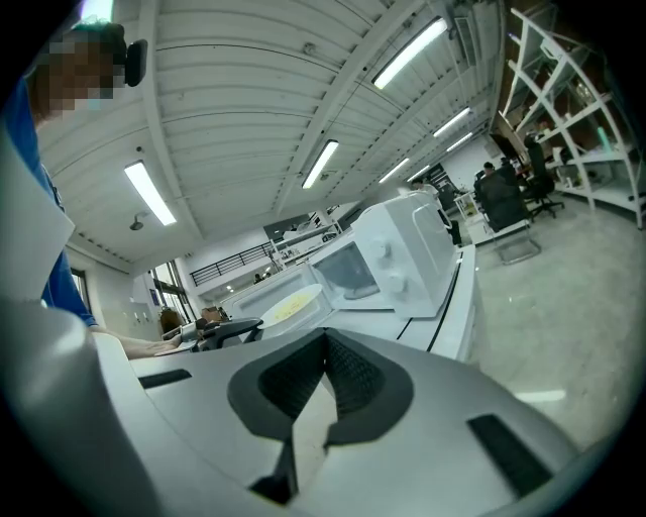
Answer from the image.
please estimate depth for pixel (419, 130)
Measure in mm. 2895mm
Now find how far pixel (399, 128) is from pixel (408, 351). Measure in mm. 3986mm
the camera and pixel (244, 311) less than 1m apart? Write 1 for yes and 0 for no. 1
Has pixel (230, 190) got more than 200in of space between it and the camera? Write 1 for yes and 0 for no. 0
